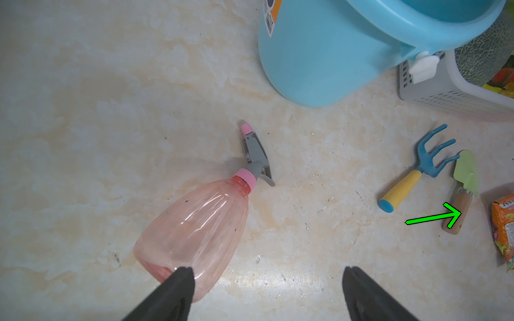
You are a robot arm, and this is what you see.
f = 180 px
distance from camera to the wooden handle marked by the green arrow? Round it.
33 cm
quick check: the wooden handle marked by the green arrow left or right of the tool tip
right
